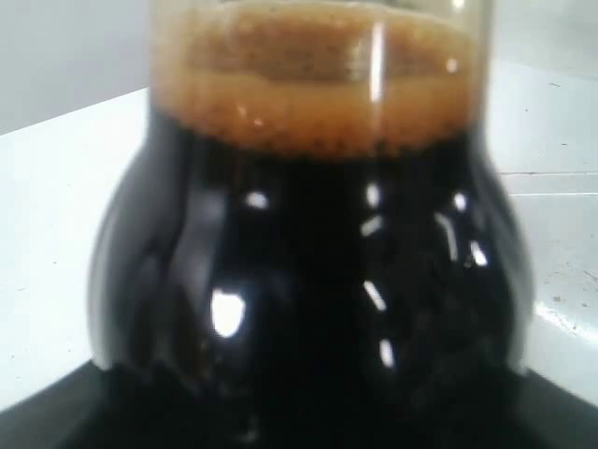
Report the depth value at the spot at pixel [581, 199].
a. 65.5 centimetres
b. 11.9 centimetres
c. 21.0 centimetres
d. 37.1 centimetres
d
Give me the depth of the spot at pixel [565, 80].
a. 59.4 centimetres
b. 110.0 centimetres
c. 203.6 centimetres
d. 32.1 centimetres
a
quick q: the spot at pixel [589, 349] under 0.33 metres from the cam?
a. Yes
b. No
a
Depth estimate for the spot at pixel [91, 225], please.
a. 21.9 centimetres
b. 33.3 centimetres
b
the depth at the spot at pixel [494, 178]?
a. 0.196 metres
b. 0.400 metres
b
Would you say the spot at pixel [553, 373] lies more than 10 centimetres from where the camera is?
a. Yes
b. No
a
